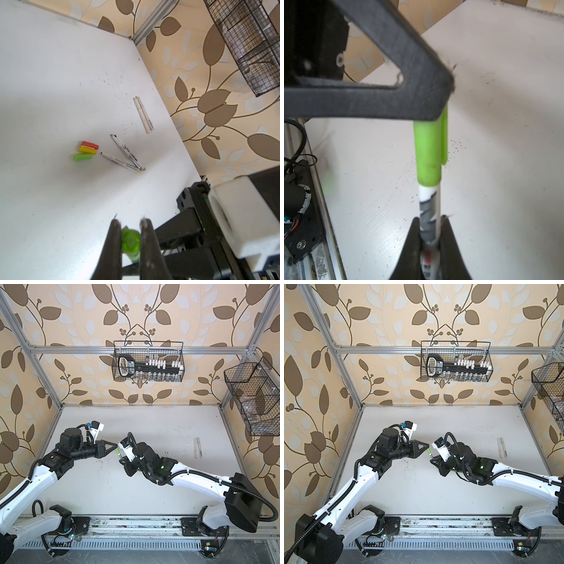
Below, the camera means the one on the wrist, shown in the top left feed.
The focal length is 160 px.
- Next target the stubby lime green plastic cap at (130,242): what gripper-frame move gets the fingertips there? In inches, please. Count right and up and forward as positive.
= [+0.0, -0.2, -0.2]
